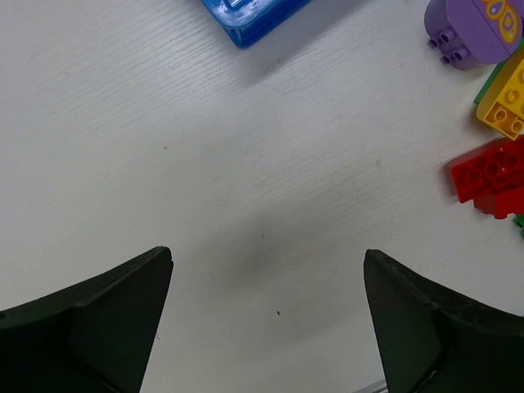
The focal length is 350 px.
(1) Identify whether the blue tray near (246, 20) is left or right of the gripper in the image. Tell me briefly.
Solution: It's left for the blue tray.
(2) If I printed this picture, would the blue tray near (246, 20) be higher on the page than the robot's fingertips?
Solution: Yes.
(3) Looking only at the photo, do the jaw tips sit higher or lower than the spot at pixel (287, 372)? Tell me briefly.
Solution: In the photo, the jaw tips appear higher than the spot at pixel (287, 372).
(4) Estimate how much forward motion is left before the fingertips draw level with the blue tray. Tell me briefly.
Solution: I'd say 4.4 in.
